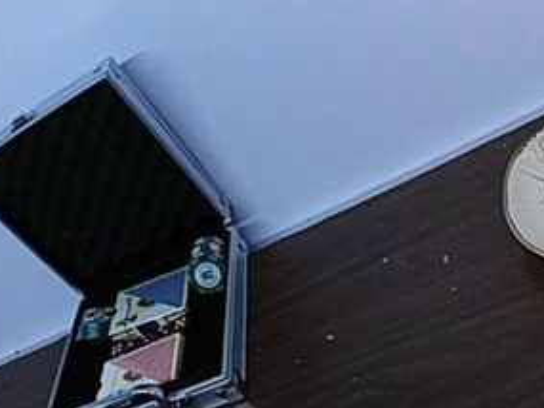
farther from camera: point 125,347 or point 476,252?
A) point 125,347 B) point 476,252
A

What's the depth of point 189,27 in this frame?
A) 57.2 centimeters B) 96.5 centimeters
A

Does point 16,248 sit beyond the 110 centimeters mark from the camera?
A) Yes B) No
B

Is point 195,252 in excess of 100 centimeters from the lens?
A) No B) Yes
A

